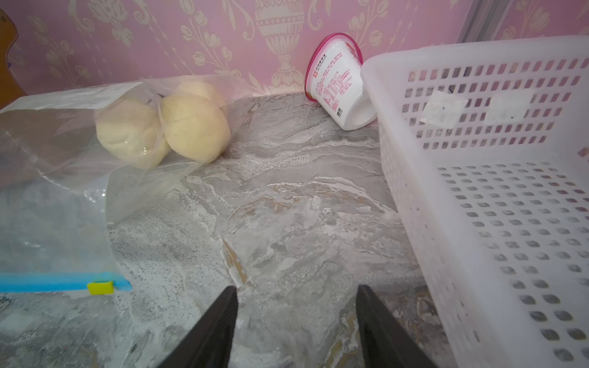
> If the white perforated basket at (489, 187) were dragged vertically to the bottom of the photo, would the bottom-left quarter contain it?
No.
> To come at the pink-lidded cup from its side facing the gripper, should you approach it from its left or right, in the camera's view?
Left.
